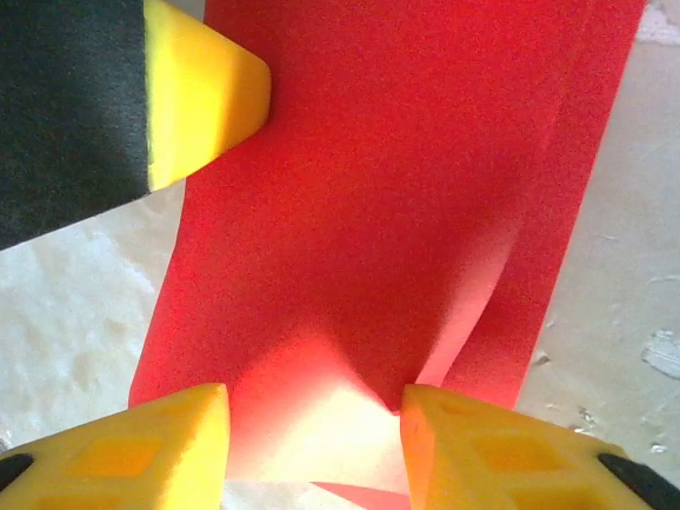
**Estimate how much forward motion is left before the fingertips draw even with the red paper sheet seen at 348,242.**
around 26 mm

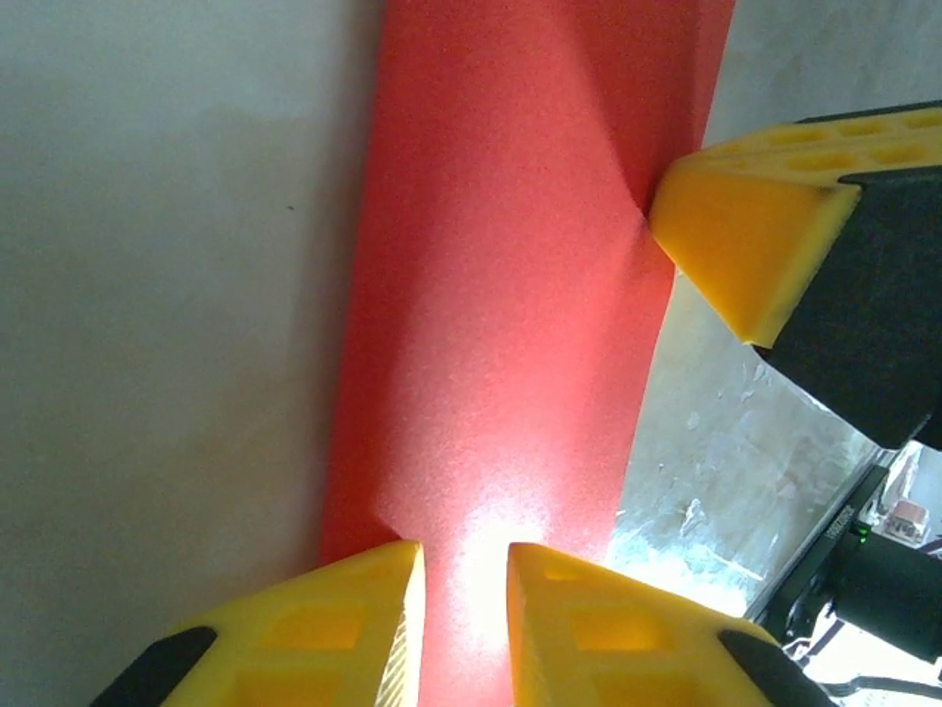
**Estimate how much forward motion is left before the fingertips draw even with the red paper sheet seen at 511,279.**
around 30 mm

